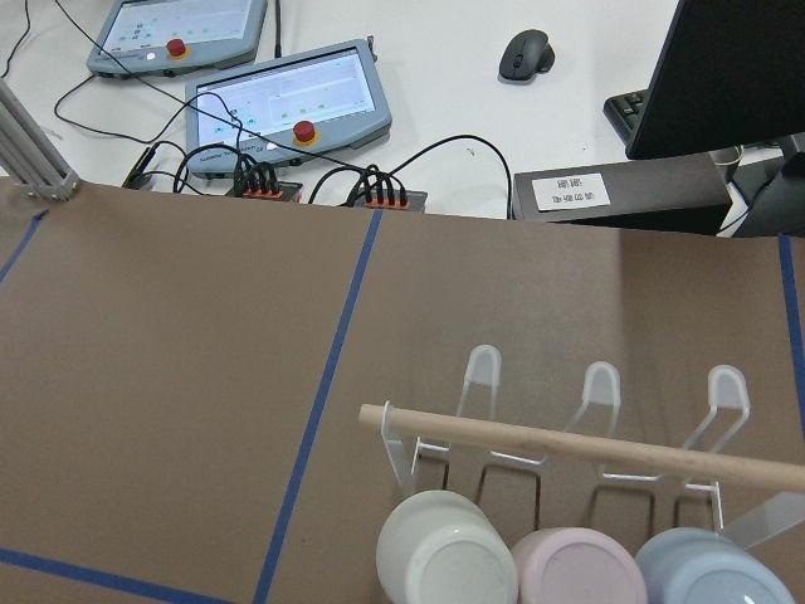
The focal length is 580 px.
1. Nudge the mouse a little rightward in the picture: are the black monitor and the mouse then closer together or further apart?
closer together
2. With a dark bar growing down from the image's top, would the dowel stay uncovered longer than the black monitor?
yes
3. Which direction, right or left, must x grow across the image so that the black monitor gets a smaller x than the mouse?
left
4. Pushing the dowel leftward: does that bring it nearer the image centre?
yes
5. After turning the image 90 degrees clockwise, is the white cup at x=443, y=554 below or above the dowel?
above
6. If the white cup and the mouse were towed in a line straight toward the camera, would the mouse be in front?
no
